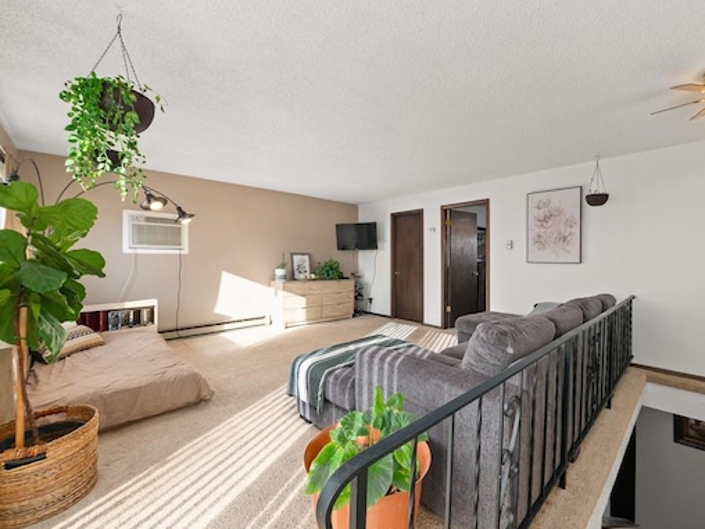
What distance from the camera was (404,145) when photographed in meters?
3.06

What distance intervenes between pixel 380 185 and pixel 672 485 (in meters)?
4.89

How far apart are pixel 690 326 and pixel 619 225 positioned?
45.0 inches

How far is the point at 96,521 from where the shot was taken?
1585 mm

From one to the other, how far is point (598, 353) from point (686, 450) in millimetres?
2273

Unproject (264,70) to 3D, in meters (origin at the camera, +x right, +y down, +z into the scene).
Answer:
(-0.50, -1.15, 1.92)

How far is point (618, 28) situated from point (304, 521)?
8.98 feet

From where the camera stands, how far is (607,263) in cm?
324

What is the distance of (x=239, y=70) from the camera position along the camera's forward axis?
1.93 metres

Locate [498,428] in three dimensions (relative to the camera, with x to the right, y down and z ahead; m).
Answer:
(0.56, 0.62, 1.16)

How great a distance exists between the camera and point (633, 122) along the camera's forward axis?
2.35 m

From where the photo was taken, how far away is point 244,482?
5.85 feet

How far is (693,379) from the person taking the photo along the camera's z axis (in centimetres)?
269

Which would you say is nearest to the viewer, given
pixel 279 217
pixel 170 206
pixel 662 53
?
pixel 662 53

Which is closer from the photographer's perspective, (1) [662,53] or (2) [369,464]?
(2) [369,464]

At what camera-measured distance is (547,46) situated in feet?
5.07

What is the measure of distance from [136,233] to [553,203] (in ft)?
17.5

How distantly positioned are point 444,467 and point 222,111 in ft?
8.94

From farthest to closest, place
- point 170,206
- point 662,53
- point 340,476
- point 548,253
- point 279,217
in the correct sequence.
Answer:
point 279,217, point 170,206, point 548,253, point 662,53, point 340,476

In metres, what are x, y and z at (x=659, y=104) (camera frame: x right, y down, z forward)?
(2.22, -1.15, 2.05)

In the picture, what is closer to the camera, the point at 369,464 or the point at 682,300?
the point at 369,464

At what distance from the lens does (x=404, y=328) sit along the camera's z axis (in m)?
5.11

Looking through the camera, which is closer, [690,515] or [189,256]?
[690,515]
